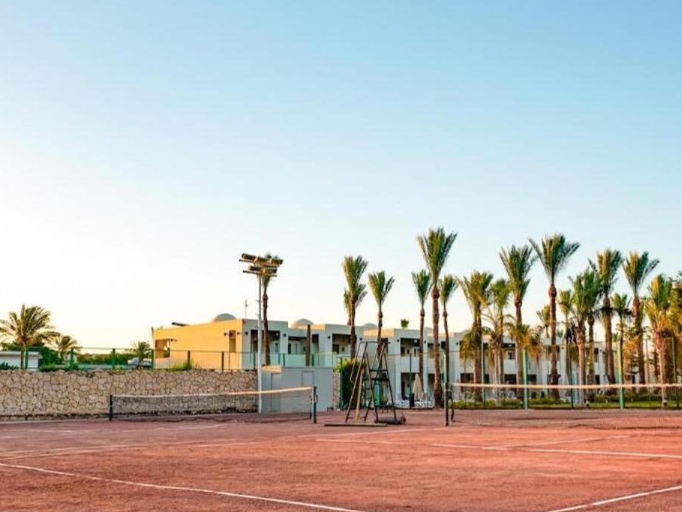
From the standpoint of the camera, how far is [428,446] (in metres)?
16.9

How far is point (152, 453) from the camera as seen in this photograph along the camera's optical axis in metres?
17.1

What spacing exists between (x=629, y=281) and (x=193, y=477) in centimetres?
6020

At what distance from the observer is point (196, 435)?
79.6 ft

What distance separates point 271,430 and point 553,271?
4260 cm

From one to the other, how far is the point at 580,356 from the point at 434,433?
38.4 meters

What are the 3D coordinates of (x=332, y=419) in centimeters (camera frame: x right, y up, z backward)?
(-26, -706, -3430)

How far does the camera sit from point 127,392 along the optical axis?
46679 millimetres

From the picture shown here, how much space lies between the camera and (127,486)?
11.0 metres

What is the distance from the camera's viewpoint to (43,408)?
43.5 meters

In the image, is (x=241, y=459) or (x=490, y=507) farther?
(x=241, y=459)

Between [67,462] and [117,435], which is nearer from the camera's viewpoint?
[67,462]

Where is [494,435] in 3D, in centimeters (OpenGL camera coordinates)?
(398, -463, -2003)

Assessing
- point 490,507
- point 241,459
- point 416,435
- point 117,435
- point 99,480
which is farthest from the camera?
point 117,435

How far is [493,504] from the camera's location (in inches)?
322

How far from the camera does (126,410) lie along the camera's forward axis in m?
45.4

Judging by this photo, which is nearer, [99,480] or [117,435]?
[99,480]

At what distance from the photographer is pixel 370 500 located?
8815 mm

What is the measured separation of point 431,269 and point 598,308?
1493 centimetres

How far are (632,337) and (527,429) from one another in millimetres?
48401

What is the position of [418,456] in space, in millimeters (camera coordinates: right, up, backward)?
(1433, -3662, -14314)

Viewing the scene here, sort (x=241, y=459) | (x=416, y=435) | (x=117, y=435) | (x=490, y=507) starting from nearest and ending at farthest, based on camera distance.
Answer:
(x=490, y=507) < (x=241, y=459) < (x=416, y=435) < (x=117, y=435)

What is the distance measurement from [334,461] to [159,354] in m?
69.9
